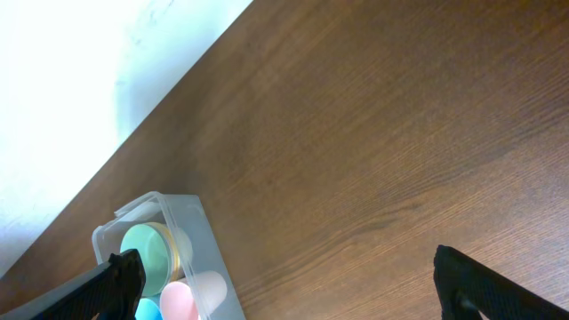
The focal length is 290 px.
[request] Along the line the hand is pointing, how far ahead of the fingertips does the container near (174,210) lie in inches? Roughly is fine. Digits only.
[reply] 12
[request] Sideways move to line up with the container near (174,210), please. Measure in inches. Roughly is fine.
[reply] 7 left
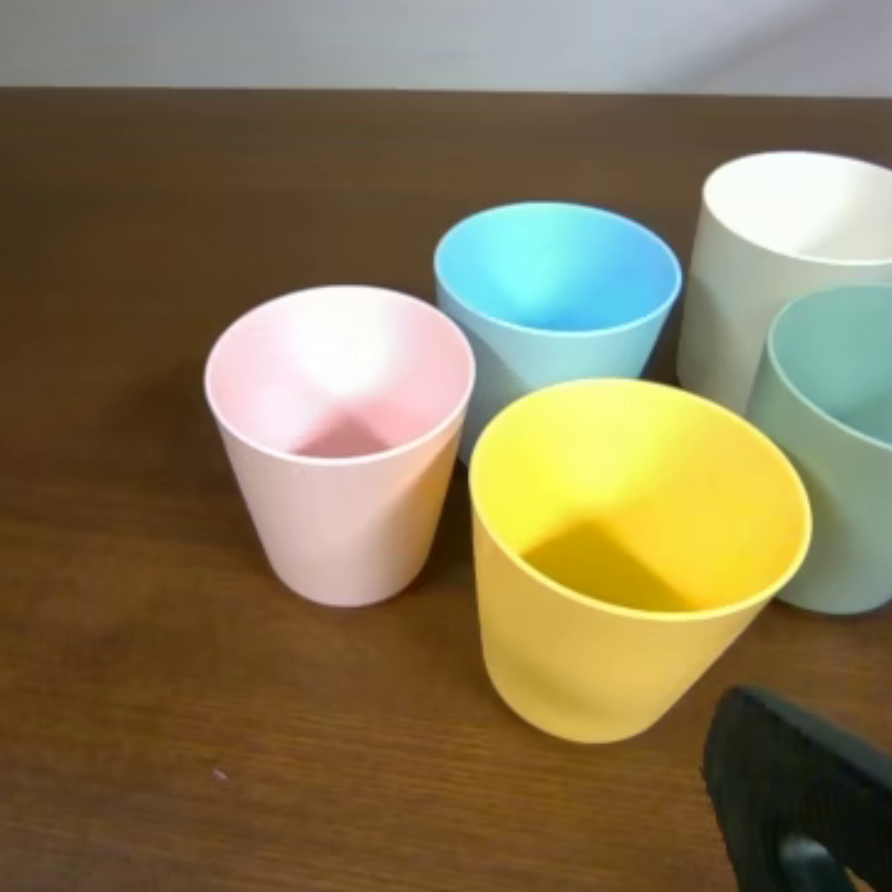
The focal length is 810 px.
[request] Along the line the hand is pointing, how far ahead of the fingertips does the blue cup near (558,273) lie in inches? Roughly is fine. Digits only.
[reply] 9
[request] Sideways move to line up with the pale yellow-green cup near (640,499), please. Measure in inches. Roughly is fine.
[reply] 4 right
